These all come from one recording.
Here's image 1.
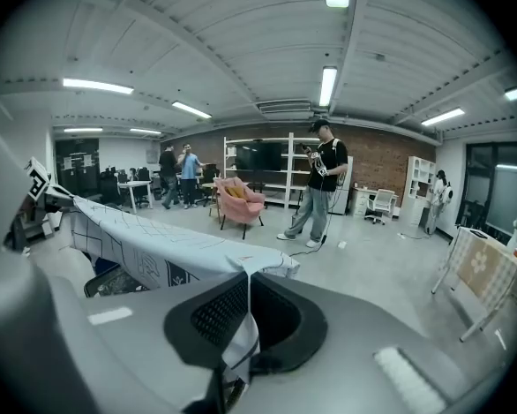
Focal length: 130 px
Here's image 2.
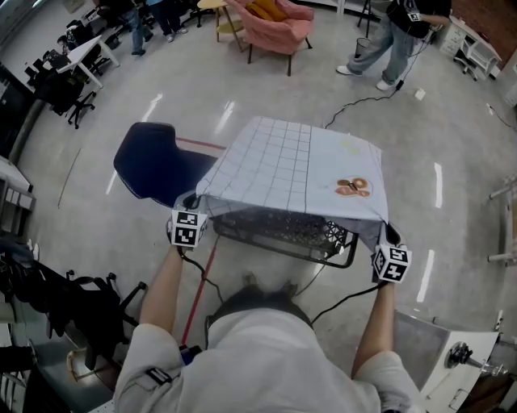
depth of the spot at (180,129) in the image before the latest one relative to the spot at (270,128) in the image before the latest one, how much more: I'd say 0.87 m.
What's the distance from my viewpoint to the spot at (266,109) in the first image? Depth: 2.95 m.
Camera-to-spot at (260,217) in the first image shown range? It's roughly 2.34 m from the lens.
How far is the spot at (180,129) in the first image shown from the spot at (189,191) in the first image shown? About 3.42 m apart.
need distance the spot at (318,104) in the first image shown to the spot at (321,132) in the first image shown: About 2.33 m.
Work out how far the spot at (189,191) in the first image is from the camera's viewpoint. It's roughly 3.27 m from the lens.
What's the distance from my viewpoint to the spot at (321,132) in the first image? That's 1.36 m.
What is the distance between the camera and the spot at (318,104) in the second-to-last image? 2.73 m, roughly.
